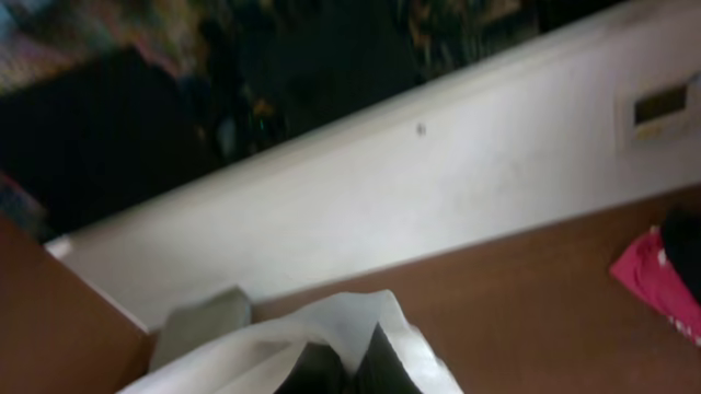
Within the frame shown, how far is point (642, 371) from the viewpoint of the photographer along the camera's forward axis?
521mm

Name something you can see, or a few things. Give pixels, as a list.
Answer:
- shirt (341, 317)

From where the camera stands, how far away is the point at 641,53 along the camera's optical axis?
59.3cm

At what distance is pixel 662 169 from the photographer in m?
0.713

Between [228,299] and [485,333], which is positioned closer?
[485,333]

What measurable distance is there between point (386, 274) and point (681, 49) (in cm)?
70.9

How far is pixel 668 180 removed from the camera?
2.384ft

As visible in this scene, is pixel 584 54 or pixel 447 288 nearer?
pixel 584 54

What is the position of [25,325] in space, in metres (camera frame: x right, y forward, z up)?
(-0.793, 0.869, -0.321)

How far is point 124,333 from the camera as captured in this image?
1.084m

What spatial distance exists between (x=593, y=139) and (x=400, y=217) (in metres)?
0.415

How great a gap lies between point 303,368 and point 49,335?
1185 millimetres

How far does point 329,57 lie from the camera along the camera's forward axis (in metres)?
0.647

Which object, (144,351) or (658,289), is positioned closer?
(658,289)

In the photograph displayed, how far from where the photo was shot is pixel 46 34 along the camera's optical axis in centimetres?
66.2

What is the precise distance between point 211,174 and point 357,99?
379 millimetres

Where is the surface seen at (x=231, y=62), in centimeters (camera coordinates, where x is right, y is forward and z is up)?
(-21.8, 66.8, 25.1)

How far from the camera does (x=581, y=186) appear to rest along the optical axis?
0.749 m
